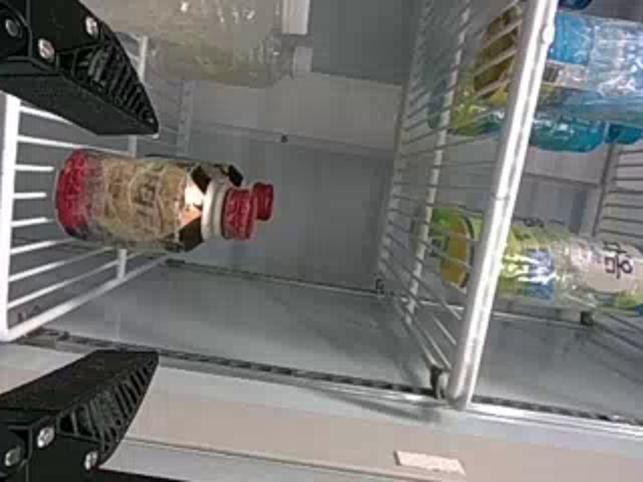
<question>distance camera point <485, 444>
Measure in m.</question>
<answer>around 0.260 m</answer>
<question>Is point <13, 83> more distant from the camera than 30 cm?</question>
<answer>no</answer>
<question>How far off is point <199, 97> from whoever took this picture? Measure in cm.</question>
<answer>around 56.1 cm</answer>
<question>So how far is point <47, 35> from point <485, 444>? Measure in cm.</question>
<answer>around 28.7 cm</answer>
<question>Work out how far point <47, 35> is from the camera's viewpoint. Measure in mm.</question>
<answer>around 120 mm</answer>
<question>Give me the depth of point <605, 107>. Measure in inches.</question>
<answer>around 11.9 in</answer>
